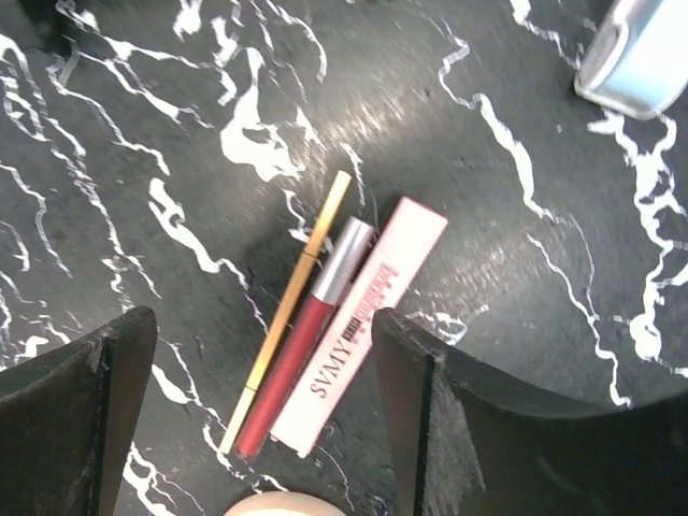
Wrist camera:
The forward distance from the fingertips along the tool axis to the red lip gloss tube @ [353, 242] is 5 cm.
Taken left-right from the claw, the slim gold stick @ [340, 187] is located 3 cm to the right.
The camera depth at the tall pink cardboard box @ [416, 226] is 20 cm.
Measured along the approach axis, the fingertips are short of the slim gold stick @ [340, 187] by 8 cm.
